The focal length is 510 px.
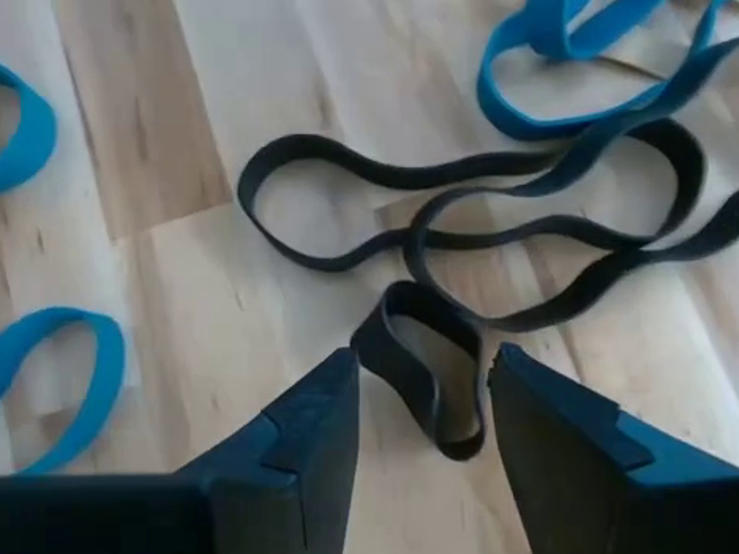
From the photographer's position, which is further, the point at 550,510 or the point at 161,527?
the point at 550,510

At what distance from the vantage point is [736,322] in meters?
0.165

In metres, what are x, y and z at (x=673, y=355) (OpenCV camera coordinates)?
(0.099, 0.026, 0.163)

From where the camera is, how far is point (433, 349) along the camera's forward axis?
16.1 cm

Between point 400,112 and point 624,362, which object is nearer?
point 624,362

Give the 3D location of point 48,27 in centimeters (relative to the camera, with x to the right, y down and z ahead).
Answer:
(-12.0, -9.3, 19.4)

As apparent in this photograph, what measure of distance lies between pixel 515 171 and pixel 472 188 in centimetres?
2.2

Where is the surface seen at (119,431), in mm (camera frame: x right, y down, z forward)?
(-78, 48, 161)

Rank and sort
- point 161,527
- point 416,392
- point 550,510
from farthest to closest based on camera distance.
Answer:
point 416,392, point 550,510, point 161,527

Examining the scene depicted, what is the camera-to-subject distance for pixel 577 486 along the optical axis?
0.067 meters

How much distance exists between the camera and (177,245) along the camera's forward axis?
17.4 centimetres

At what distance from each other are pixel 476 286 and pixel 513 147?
0.052 meters

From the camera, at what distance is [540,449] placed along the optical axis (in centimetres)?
7.8

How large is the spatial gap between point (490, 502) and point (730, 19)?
0.642 feet

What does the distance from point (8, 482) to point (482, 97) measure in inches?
6.87

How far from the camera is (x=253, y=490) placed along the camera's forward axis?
0.137 feet

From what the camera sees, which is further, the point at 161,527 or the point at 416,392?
the point at 416,392

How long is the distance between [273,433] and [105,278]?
0.131 meters

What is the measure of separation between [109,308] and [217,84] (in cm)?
8.7

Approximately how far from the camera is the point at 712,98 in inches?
7.16

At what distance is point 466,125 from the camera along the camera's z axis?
0.596ft

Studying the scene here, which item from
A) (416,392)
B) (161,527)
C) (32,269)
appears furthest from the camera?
(32,269)

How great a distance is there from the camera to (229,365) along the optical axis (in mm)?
165
